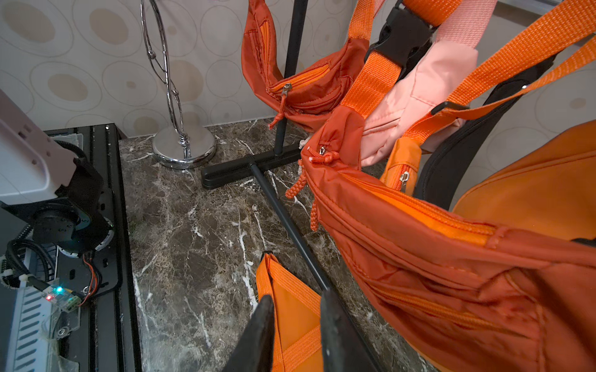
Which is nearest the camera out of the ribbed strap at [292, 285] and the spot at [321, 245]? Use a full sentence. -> Between the ribbed strap at [292, 285] and the spot at [321, 245], the one closer to the camera is the ribbed strap at [292, 285].
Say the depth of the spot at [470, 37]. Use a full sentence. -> The spot at [470, 37] appears at a camera distance of 0.183 meters.
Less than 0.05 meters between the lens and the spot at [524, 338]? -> no
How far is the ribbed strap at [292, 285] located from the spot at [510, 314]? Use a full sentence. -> In the real scene, the ribbed strap at [292, 285] and the spot at [510, 314] are separated by 0.304 meters, point to point.
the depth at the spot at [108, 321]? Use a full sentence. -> The camera depth at the spot at [108, 321] is 0.304 meters.
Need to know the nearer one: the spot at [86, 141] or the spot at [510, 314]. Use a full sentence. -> Of the two, the spot at [86, 141] and the spot at [510, 314], the one nearest the camera is the spot at [510, 314].
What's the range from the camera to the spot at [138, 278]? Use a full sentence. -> The camera is separated from the spot at [138, 278] by 0.346 meters.
